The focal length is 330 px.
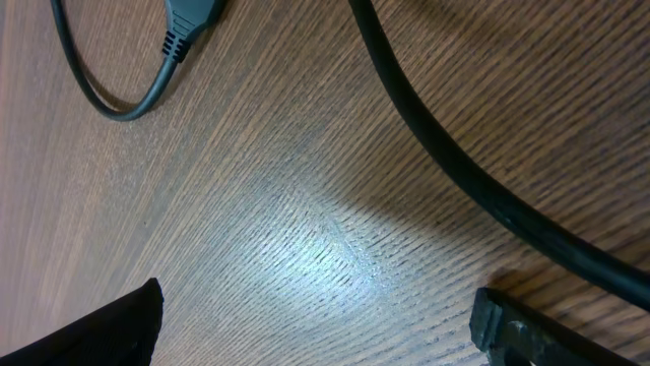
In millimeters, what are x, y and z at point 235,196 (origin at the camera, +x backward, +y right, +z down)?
(-151, -40, 7)

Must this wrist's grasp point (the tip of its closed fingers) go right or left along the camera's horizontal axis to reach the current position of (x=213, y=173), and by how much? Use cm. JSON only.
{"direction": "left", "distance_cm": 5.1}

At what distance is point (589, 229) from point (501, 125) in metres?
0.03

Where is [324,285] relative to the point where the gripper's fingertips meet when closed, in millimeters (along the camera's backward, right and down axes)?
(-37, 1, 6)

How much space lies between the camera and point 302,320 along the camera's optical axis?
14.2cm

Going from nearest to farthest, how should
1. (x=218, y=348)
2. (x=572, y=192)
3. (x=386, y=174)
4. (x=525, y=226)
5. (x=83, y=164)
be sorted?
(x=525, y=226)
(x=572, y=192)
(x=386, y=174)
(x=218, y=348)
(x=83, y=164)

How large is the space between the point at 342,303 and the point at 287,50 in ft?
0.32

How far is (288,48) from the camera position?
0.399ft

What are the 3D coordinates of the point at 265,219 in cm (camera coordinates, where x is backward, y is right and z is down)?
(-14.3, -2.4, 1.6)

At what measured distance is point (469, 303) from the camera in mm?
102

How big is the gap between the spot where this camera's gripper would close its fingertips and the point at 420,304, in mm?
38

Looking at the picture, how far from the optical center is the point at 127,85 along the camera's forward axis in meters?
0.18

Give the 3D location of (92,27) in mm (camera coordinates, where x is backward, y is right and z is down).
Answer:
(-194, -136, -92)

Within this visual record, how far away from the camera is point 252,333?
0.533ft

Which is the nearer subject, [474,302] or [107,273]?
[474,302]

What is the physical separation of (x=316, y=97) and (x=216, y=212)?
0.08 metres

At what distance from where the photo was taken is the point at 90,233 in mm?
245

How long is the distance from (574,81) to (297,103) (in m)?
0.08

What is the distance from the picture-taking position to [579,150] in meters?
0.08

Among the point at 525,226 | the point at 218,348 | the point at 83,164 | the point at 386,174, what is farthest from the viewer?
the point at 83,164

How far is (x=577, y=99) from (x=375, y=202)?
62mm

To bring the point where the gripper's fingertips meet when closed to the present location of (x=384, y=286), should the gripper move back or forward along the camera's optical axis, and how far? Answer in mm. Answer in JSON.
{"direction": "forward", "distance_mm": 22}

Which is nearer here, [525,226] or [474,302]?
[525,226]

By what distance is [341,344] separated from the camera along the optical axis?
0.13 m

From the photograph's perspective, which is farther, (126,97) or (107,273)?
(107,273)

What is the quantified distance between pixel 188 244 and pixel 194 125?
65 mm

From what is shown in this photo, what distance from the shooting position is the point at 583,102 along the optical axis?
0.08 m
